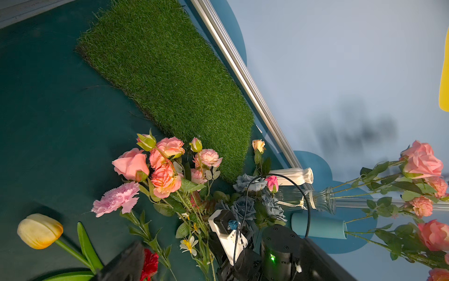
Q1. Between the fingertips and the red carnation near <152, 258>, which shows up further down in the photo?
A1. the red carnation near <152, 258>

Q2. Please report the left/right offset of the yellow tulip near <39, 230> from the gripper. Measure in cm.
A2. left 23.6 centimetres

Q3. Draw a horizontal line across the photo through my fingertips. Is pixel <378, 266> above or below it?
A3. below

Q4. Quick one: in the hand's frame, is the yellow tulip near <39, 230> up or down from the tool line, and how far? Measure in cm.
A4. down 8.8 centimetres

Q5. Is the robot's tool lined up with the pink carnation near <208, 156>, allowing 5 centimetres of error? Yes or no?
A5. no

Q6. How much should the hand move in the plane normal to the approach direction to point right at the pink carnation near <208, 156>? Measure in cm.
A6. left 3.1 centimetres / down 8.6 centimetres

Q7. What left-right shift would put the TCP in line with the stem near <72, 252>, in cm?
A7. left 22.1 centimetres

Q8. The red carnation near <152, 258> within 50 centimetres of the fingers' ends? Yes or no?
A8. yes

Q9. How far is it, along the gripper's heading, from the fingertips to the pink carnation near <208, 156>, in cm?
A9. about 25.6 centimetres

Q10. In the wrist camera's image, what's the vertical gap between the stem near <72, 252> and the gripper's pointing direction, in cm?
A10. down 14.0 centimetres

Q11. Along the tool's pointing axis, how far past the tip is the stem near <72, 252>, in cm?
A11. about 8.2 centimetres

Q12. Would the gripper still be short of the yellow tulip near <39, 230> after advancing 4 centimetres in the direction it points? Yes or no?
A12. yes

